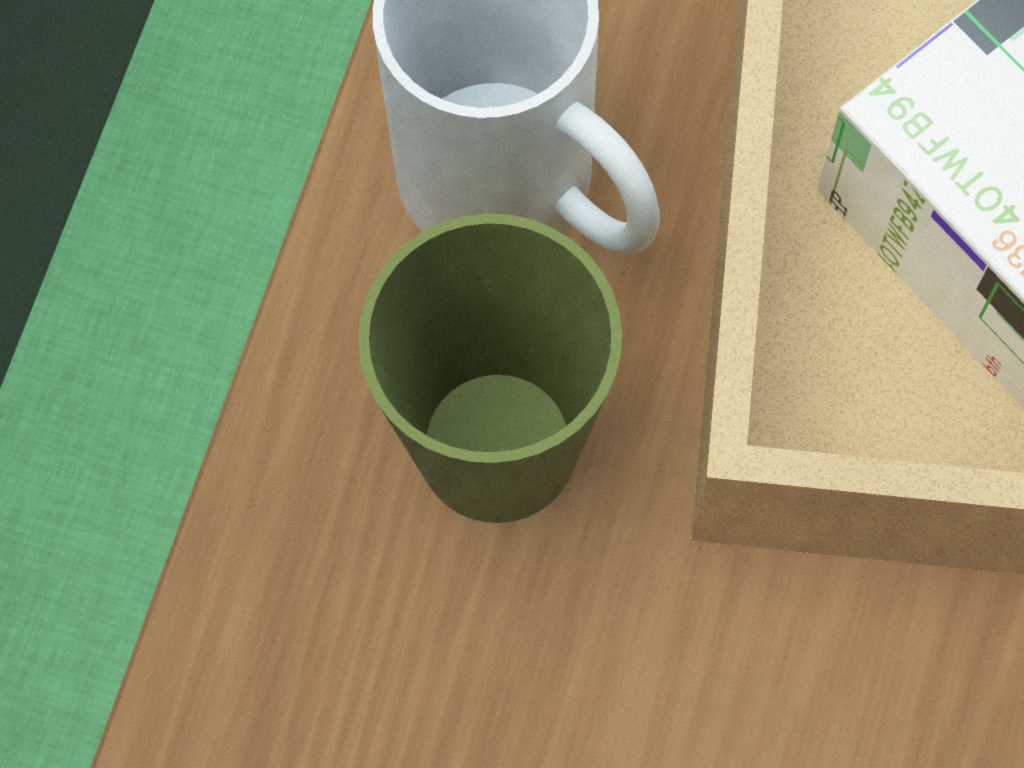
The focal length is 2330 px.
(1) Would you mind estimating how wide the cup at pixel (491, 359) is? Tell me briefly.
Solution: roughly 7.3 cm
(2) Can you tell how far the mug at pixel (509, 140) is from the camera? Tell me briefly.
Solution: Close to 68.6 cm.
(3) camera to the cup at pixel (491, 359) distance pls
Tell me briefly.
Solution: 74.8 cm, roughly.
